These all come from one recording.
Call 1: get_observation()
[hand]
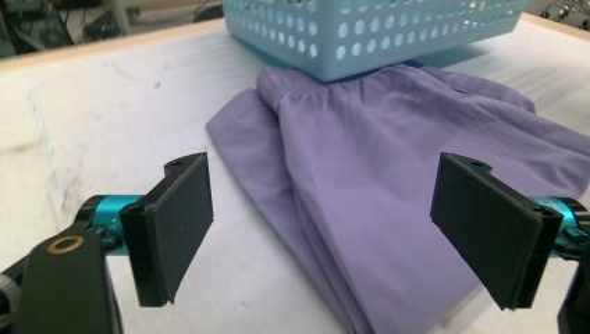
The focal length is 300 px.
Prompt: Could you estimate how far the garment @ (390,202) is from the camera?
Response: It's roughly 18 cm from the lens.

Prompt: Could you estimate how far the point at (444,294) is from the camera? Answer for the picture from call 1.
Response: That's 14 cm.

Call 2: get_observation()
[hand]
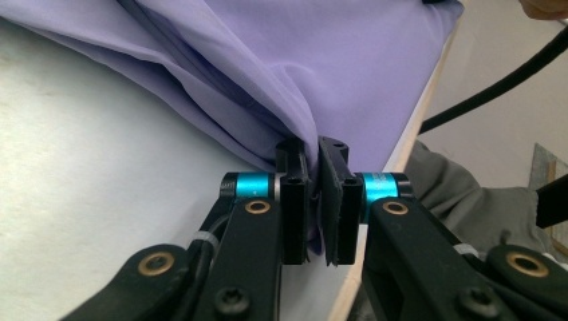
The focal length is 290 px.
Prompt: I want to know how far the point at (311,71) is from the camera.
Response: 16 cm from the camera.

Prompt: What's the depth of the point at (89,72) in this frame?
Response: 10 cm or so.

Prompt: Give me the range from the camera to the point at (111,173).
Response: 10 cm, roughly.

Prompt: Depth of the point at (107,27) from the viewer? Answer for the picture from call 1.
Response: That's 181 cm.

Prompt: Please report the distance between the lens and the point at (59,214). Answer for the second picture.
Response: About 9 cm from the camera.

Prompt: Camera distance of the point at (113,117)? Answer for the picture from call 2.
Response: Estimated at 11 cm.

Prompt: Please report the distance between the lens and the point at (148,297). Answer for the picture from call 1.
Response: Looks like 7 cm.

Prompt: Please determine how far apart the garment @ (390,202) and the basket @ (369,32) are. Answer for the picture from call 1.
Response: Estimated: 13 cm.

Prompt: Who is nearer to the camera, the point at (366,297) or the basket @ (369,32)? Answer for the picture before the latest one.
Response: The point at (366,297) is closest.

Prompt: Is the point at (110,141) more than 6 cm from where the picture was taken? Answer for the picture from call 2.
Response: Yes.

